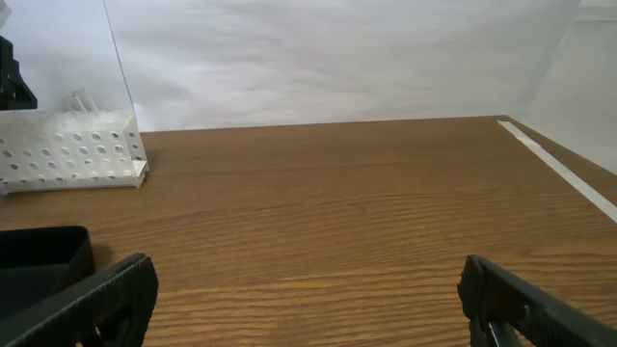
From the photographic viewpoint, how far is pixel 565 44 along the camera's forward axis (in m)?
0.63

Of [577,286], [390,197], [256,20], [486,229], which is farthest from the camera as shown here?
[256,20]

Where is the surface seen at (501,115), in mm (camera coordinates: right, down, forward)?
(441, -139, 710)

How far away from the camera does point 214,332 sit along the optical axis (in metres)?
0.27

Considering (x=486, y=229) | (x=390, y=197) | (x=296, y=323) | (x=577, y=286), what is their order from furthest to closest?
(x=390, y=197)
(x=486, y=229)
(x=577, y=286)
(x=296, y=323)

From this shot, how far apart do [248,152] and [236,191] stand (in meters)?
0.12

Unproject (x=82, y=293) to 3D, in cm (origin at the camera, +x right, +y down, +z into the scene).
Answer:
(-5.2, 2.7, 7.3)

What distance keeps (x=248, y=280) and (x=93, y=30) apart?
476 mm

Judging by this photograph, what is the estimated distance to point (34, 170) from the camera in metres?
0.42

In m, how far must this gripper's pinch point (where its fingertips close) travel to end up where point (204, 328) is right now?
0.21

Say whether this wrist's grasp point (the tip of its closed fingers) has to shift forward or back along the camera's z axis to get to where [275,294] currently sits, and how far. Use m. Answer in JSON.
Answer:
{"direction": "forward", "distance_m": 0.200}

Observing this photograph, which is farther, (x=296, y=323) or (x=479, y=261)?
(x=296, y=323)

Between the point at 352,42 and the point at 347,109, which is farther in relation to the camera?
the point at 347,109

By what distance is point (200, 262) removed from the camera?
33.2 cm

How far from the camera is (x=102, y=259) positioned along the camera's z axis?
13.03 inches

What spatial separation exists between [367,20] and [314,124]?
0.21m

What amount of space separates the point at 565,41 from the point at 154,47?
30.75 inches

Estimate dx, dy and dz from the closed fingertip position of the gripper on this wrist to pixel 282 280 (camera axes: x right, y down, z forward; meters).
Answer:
(-0.024, 0.073, 0.214)

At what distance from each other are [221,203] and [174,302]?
15.1 centimetres

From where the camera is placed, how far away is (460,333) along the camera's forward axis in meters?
0.27

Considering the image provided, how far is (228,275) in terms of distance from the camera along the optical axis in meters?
0.32

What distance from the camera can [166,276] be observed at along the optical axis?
1.033ft

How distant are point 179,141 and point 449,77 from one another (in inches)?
21.40

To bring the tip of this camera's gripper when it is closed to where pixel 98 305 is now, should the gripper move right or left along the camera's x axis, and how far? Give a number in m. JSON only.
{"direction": "left", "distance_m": 0.050}

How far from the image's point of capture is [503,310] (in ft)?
0.25

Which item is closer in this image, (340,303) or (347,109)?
(340,303)

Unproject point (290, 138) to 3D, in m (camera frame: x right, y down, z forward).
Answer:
(-0.031, -0.071, 0.592)
